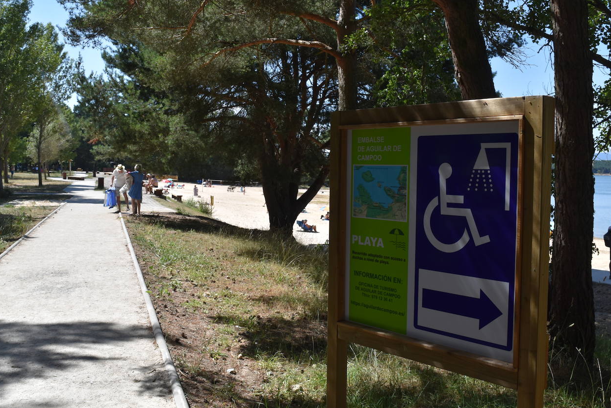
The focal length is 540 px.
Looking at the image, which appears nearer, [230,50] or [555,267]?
[555,267]

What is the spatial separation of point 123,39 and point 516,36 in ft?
28.2

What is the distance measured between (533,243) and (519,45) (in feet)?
29.1

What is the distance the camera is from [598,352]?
6582 millimetres

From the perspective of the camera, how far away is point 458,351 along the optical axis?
3.17m

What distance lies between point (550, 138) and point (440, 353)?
1.36 meters

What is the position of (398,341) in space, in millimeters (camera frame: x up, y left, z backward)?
(-856, -579, -3397)

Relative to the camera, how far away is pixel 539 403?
290 cm

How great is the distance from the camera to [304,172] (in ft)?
62.3

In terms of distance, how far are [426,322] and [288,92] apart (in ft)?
42.5

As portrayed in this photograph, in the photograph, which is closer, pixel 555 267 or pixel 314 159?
pixel 555 267

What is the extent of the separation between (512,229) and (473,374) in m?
0.84

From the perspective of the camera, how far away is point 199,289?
8236 mm

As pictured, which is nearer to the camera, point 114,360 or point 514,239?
point 514,239

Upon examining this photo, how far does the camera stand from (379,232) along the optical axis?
3.57 m

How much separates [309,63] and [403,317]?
595 inches

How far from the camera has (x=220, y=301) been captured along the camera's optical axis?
25.2 feet

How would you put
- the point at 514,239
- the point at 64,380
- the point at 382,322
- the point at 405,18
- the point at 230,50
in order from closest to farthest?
the point at 514,239 → the point at 382,322 → the point at 64,380 → the point at 405,18 → the point at 230,50

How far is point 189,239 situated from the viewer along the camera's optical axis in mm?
13257

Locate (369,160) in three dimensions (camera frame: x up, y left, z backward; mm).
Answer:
(293, -432, -3632)

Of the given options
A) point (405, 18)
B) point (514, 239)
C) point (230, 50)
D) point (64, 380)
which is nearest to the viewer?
point (514, 239)

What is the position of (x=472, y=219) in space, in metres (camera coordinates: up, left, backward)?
(-0.09, -0.96, -3.11)

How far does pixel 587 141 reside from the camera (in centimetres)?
581
